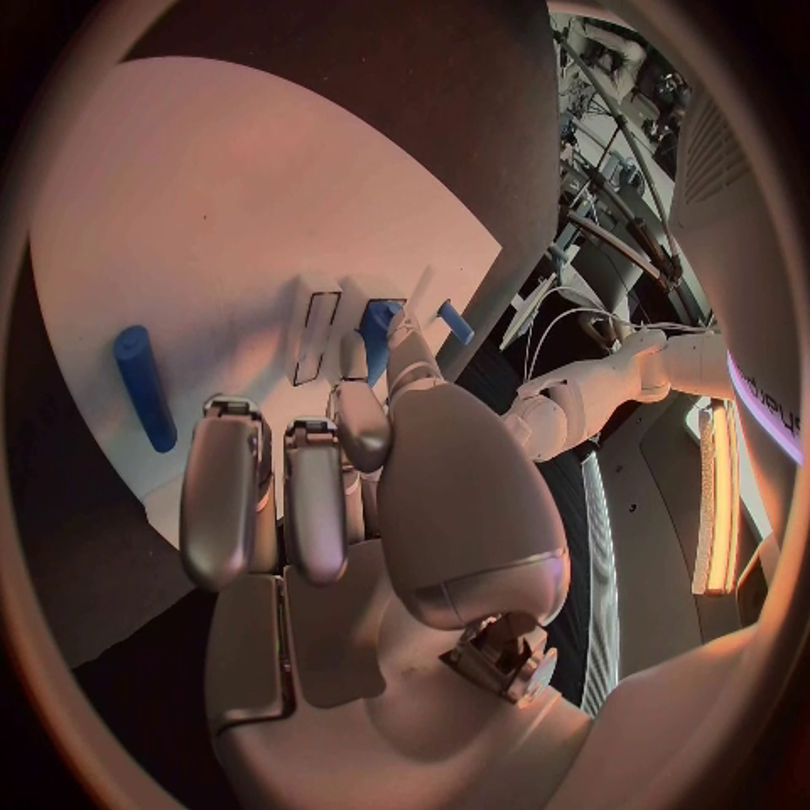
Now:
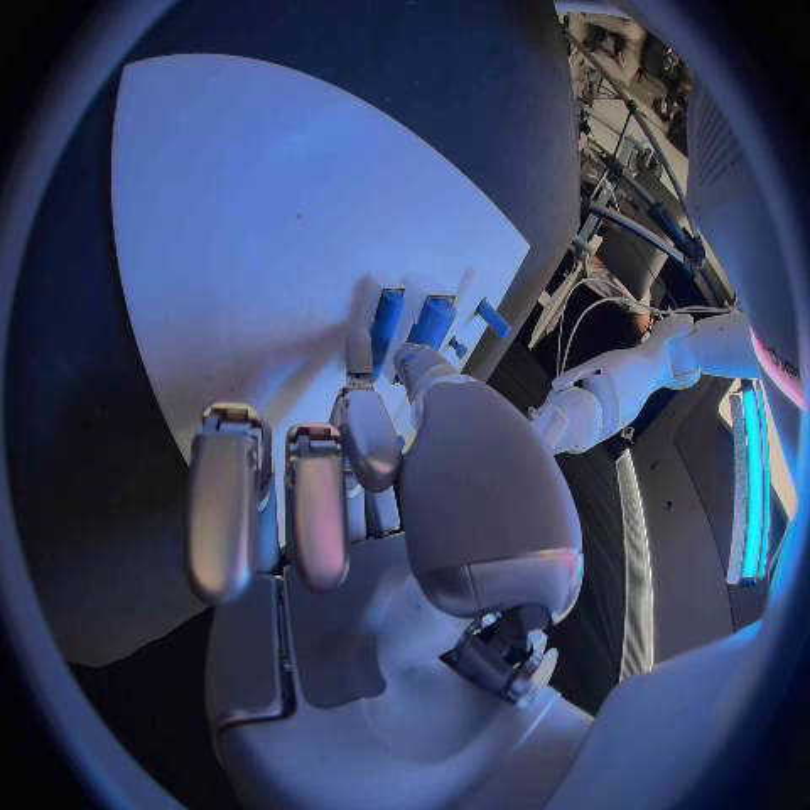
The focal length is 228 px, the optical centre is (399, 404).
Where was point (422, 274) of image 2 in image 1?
[372, 274]
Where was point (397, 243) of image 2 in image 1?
[338, 240]
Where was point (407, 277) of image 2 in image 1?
[349, 278]
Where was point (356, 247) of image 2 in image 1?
[287, 245]
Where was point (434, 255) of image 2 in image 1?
[386, 254]
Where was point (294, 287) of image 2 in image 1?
[215, 293]
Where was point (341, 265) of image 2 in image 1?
[269, 266]
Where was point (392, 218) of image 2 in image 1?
[330, 212]
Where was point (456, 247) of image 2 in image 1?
[413, 245]
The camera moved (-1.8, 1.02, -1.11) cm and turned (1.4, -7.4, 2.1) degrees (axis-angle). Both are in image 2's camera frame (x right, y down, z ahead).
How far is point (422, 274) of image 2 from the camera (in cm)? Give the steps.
Match in image 1: (372, 274)
Lens distortion: too large to triangulate
Depth ≈ 14.6 cm
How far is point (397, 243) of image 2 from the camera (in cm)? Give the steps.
Match in image 1: (338, 240)
Lens distortion: too large to triangulate
Depth ≈ 11.4 cm
